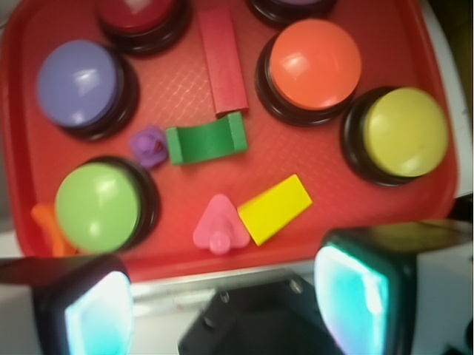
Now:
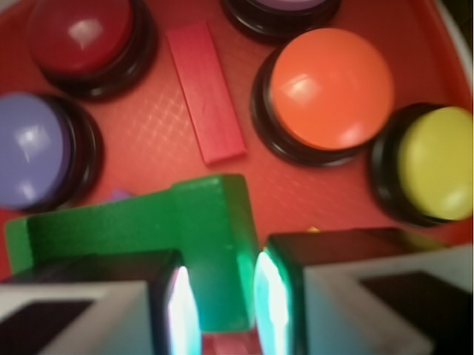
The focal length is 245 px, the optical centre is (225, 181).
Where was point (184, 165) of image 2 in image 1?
[199, 113]
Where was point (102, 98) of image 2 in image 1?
[143, 55]
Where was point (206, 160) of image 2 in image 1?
[217, 111]
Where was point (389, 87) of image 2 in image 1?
[360, 68]
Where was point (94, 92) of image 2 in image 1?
[137, 49]
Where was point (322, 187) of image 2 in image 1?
[303, 143]
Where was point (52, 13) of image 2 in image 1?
out of view
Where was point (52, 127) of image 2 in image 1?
[107, 69]
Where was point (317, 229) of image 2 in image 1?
[295, 175]
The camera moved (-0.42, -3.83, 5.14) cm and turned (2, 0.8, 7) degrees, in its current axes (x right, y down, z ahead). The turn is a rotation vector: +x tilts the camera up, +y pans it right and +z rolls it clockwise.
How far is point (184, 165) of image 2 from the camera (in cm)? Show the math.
Match in image 1: (199, 113)
Lens distortion: small
Without the rotation = (199, 113) rotated by (-2, -0.8, -7) degrees = (188, 126)
Disparity in y = 126 - 165 = -39 px
Pixels from centre = 126 - 181 = -55 px
Depth = (focal length * move down - pixels from centre * move ahead) / disparity = (245 * (-3.83) - (-55) * 5.14) / (-39) = (-938.35 - (-282.7)) / (-39) = -655.65 / (-39) = 16.8 cm
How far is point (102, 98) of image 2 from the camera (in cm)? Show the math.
Match in image 1: (143, 55)
Lens distortion: small
Without the rotation = (143, 55) rotated by (-2, -0.8, -7) degrees = (126, 76)
Disparity in x = 126 - 102 = 24 px
Pixels from centre = 126 - 225 = -99 px
Depth = (focal length * move right - pixels from centre * move ahead) / disparity = (245 * (-0.42) - (-99) * 5.14) / 24 = (-102.9 - (-508.86)) / 24 = 405.96 / 24 = 16.9 cm
